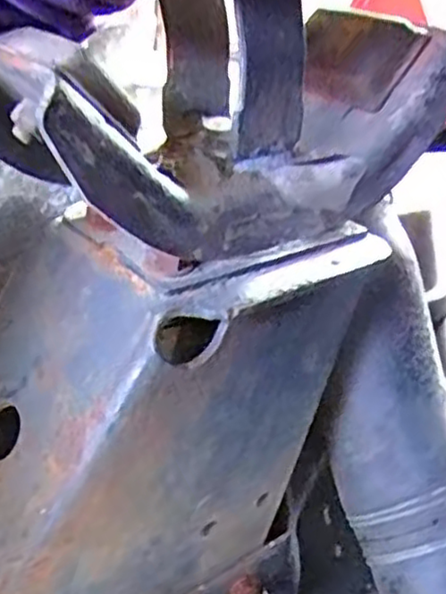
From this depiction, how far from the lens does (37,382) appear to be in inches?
11.78

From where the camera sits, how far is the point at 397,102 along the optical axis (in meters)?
0.32

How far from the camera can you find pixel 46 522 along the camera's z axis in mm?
273

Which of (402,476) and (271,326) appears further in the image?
(402,476)

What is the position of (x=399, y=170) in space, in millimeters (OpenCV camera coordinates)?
(81, -58, 329)

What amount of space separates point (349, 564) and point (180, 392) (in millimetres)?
246

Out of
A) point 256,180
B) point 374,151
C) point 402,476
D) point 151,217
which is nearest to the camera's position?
point 151,217

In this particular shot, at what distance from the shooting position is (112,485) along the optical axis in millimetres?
281

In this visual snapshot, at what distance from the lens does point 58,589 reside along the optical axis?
288mm

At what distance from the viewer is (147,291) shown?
0.917 ft

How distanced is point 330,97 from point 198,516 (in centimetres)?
20.5

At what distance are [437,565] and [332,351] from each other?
12.2 centimetres

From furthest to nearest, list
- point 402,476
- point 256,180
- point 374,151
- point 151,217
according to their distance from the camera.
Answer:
point 402,476 → point 374,151 → point 256,180 → point 151,217

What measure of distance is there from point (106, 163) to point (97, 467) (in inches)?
4.67

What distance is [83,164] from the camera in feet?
0.71

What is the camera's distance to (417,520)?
1.174ft

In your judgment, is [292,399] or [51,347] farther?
[292,399]

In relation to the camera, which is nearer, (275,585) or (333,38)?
(333,38)

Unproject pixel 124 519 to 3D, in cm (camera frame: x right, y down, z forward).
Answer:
(-4.1, 9.3, 29.5)

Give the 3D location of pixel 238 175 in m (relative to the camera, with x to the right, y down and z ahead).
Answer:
(0.006, -0.047, 0.277)

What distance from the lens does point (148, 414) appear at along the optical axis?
0.28 metres

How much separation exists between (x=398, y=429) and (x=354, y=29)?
0.644ft

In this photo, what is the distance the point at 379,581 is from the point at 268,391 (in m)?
0.13
